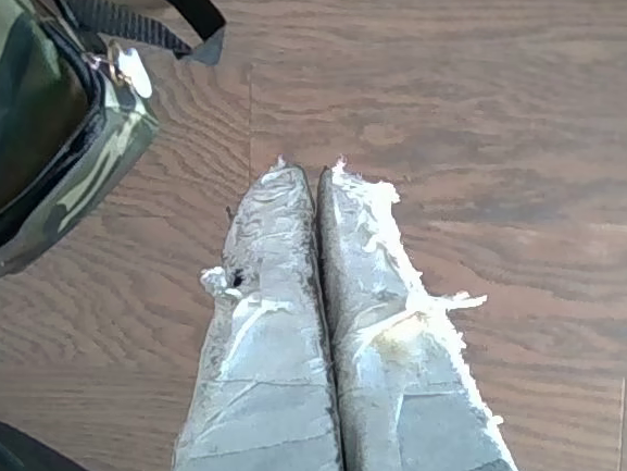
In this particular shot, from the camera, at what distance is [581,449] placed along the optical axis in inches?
23.96

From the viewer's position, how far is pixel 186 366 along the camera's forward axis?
1.930 feet

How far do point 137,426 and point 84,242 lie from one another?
16.3cm

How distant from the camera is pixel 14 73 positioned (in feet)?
1.311

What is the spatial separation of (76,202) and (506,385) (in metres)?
0.377

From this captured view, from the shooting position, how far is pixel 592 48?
23.11 inches

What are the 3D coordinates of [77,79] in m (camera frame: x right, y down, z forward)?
(-0.138, -0.090, 0.401)

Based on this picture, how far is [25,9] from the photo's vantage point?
39.4 cm

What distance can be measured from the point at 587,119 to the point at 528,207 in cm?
8.5

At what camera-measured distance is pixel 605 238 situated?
597 mm

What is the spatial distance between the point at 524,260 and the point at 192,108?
0.300m

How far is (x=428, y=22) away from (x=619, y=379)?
33.3cm

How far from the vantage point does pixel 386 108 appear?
22.96 inches

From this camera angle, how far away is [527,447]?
1.988 ft

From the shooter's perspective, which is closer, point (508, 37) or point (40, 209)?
point (40, 209)

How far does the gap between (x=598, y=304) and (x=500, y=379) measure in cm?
10.1

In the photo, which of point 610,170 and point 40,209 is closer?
point 40,209

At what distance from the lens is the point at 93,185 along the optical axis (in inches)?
19.27

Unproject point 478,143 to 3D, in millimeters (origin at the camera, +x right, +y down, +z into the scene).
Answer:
(133, -75, 588)

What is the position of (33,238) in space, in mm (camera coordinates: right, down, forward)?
(-190, 3, 461)

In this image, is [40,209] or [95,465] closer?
[40,209]
